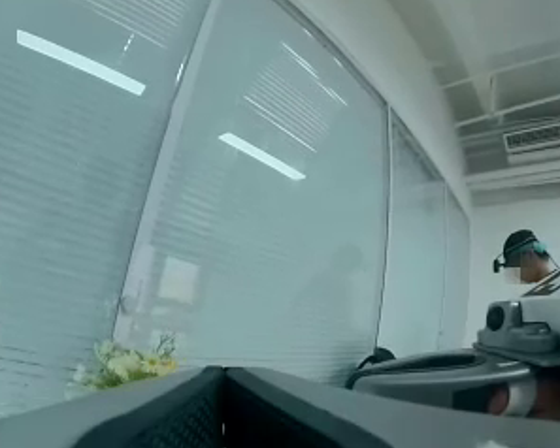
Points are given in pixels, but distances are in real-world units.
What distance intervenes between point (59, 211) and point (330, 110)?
996mm

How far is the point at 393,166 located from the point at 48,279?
1489 mm

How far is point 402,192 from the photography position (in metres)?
1.506

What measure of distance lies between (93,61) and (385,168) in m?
1.276

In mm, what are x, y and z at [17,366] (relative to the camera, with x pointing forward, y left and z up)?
(338, 456, -262)

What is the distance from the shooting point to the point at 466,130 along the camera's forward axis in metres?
2.806

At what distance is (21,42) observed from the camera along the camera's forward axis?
0.370 metres

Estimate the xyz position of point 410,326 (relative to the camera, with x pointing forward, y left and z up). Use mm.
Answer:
(1486, -720, -545)

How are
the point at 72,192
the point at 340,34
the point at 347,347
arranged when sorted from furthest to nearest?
the point at 340,34 > the point at 347,347 > the point at 72,192

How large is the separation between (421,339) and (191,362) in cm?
151.5

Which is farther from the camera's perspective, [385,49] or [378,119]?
[385,49]

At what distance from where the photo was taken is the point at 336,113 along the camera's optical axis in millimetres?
1121

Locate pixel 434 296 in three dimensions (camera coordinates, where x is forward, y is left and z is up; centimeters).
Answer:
(182.1, -103.7, -46.6)

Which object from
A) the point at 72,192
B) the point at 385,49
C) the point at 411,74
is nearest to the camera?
the point at 72,192

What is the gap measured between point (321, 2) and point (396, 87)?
718 mm

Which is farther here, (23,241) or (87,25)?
(87,25)

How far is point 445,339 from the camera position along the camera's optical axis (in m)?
2.040

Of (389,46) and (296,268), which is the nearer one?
(296,268)

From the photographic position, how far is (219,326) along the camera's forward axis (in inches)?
26.35

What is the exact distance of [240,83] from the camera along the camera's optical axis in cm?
77.8

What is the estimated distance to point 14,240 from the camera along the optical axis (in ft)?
1.190

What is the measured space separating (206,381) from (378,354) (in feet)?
3.529

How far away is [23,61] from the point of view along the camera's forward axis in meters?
0.376
